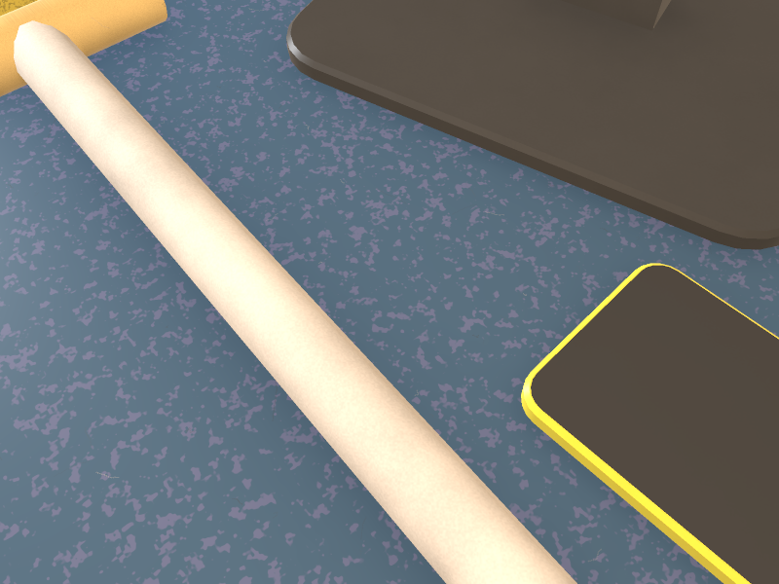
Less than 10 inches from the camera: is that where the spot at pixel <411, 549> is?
yes
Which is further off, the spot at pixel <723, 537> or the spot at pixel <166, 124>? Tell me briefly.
Looks like the spot at pixel <166, 124>.
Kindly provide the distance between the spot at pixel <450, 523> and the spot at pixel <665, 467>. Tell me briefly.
Around 2.7 inches, point to point.
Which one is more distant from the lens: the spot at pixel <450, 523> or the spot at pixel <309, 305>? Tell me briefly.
The spot at pixel <309, 305> is deeper.
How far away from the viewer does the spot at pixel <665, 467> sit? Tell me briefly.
Maybe 8.5 inches.
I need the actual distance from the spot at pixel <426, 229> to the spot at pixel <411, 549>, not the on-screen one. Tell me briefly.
About 4.5 inches, straight-line.
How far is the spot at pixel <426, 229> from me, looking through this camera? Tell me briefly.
10.8 inches or so.
